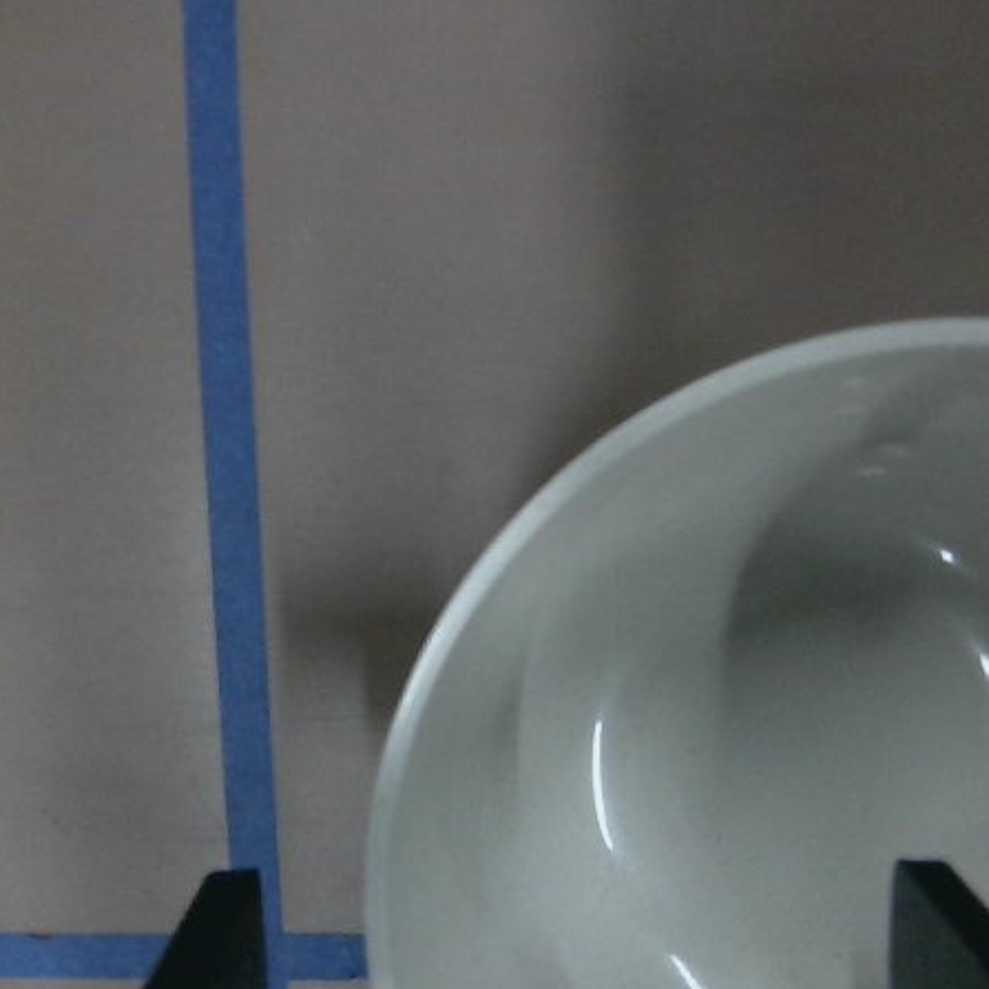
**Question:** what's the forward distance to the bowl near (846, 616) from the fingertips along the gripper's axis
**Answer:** 4 cm

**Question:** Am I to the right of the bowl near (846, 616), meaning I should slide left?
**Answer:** no

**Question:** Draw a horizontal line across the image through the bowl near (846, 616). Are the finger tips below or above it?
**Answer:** below

